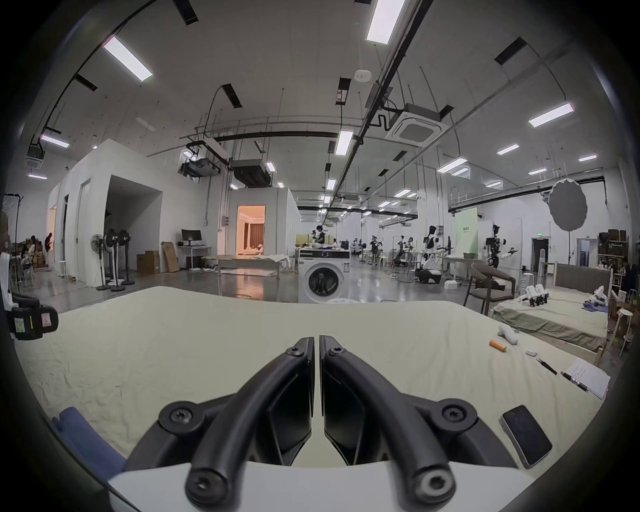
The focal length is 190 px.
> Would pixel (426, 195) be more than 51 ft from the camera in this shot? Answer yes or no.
no
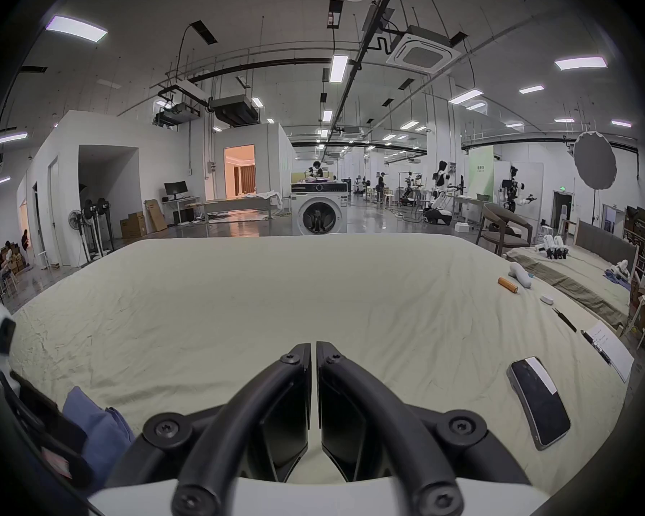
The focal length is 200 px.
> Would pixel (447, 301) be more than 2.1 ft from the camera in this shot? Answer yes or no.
no
